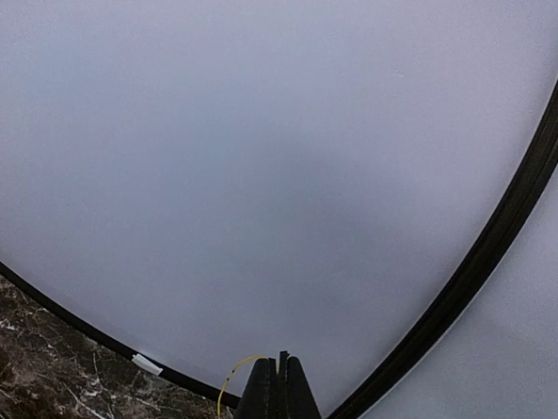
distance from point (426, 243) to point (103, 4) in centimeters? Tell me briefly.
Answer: Best guess: 50 cm.
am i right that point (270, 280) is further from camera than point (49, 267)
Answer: no
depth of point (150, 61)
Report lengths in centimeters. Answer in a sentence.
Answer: I'd estimate 33 cm.
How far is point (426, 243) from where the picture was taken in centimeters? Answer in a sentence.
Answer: The camera is 36 cm from point (426, 243).
